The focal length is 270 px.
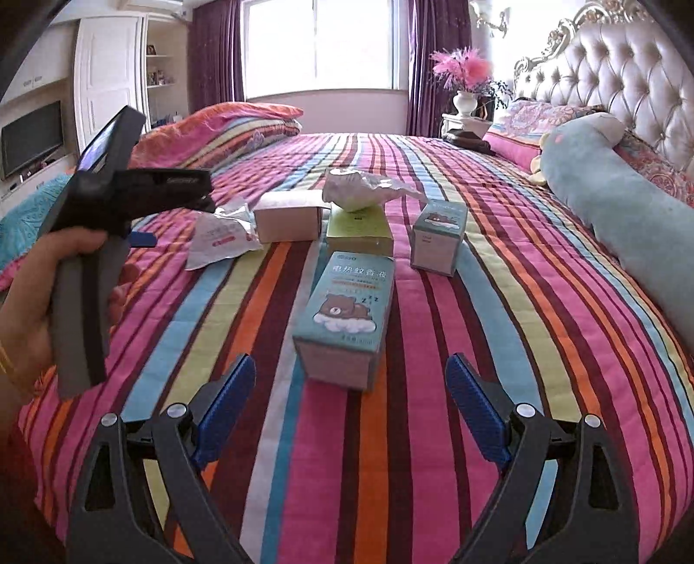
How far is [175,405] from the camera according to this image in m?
0.066

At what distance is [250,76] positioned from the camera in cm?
207.3

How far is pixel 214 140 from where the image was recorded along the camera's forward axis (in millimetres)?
643

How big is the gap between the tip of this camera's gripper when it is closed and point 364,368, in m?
0.016

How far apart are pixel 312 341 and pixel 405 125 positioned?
2764 mm

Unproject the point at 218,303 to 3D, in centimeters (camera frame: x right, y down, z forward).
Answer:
(-12.6, 1.7, 22.9)

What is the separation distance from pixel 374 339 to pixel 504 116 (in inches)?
56.24

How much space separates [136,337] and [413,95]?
8.821 feet

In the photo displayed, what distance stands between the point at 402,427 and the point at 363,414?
0.025 metres

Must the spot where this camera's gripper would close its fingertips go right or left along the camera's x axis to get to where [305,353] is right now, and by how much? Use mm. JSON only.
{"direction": "left", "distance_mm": 28}

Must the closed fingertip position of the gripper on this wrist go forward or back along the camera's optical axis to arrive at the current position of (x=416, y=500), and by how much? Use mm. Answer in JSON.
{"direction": "back", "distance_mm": 24}

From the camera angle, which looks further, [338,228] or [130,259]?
[130,259]

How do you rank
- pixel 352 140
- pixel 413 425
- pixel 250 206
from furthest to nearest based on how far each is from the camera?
pixel 352 140 → pixel 250 206 → pixel 413 425

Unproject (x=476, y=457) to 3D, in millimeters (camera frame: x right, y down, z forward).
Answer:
(73, 101, 121)

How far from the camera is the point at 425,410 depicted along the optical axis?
14.9 cm

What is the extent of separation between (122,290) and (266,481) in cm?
28.7

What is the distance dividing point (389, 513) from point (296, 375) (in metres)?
0.109

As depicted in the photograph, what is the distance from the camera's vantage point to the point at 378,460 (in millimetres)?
126

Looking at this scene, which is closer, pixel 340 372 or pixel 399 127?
pixel 340 372

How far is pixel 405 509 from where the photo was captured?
0.334ft

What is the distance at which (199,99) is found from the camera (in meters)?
2.061

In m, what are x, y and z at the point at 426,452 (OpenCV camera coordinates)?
(0.042, 0.096, 0.128)

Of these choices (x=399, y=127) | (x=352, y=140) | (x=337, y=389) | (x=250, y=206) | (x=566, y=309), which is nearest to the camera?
(x=337, y=389)

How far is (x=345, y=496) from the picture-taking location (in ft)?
0.358

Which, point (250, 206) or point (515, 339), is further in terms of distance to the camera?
point (250, 206)

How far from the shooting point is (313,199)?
30.4 centimetres

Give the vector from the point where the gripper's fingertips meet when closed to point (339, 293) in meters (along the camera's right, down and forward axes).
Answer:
(-0.009, -0.032, 0.035)
